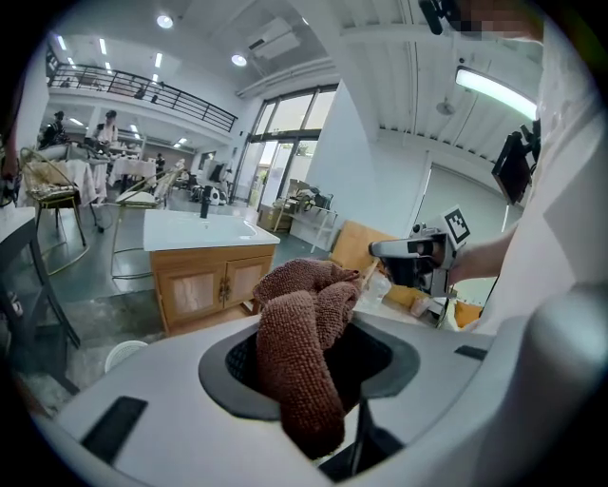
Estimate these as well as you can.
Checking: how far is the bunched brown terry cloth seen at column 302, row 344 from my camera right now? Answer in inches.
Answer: 2.4 in
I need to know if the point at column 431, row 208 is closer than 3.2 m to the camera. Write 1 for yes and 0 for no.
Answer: 1
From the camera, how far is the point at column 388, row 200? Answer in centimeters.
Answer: 238.5 cm
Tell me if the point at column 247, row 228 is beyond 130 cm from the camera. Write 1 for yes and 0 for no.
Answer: 0
